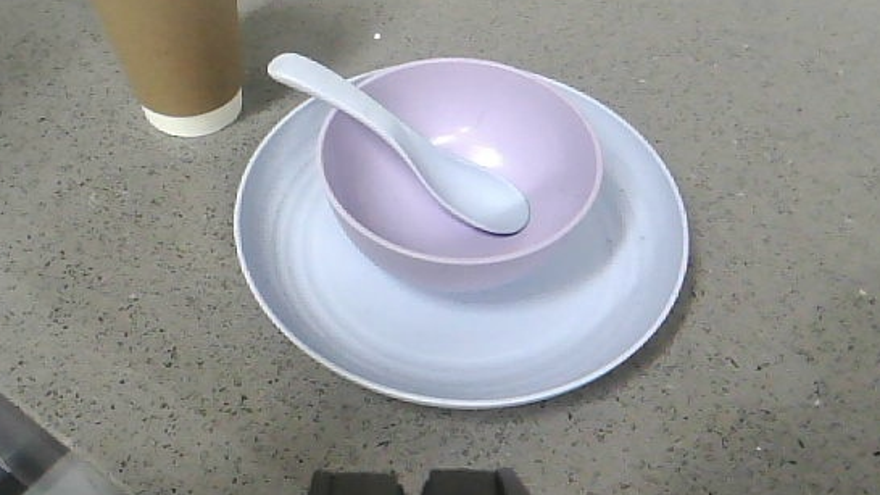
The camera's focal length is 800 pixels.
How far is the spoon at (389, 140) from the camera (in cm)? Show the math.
Real size ≈ 14.8 cm
Edges: (270, 65), (525, 226)
Size in pixels = √((525 − 270)² + (226 − 65)²) = 302 px
Depth = focal length × real size ÷ size in pixels = 800 × 14.8 ÷ 302 = 39.2 cm
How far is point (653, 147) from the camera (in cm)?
47.2
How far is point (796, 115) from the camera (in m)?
0.494
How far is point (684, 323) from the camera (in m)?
0.398
